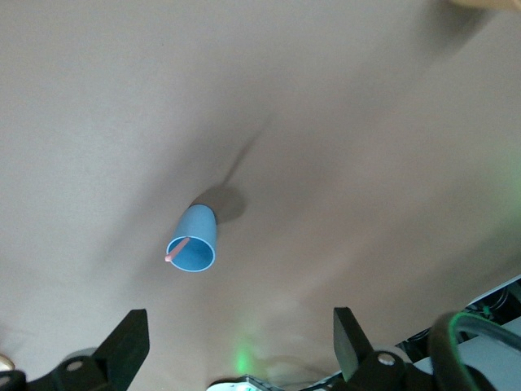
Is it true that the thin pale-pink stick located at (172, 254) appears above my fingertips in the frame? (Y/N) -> Y.
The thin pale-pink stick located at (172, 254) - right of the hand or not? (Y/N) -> N
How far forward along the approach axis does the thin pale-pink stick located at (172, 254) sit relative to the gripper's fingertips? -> I'd say 314 mm.
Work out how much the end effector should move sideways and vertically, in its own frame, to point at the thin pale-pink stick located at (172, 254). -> It's 123 mm to the left and 65 mm down.
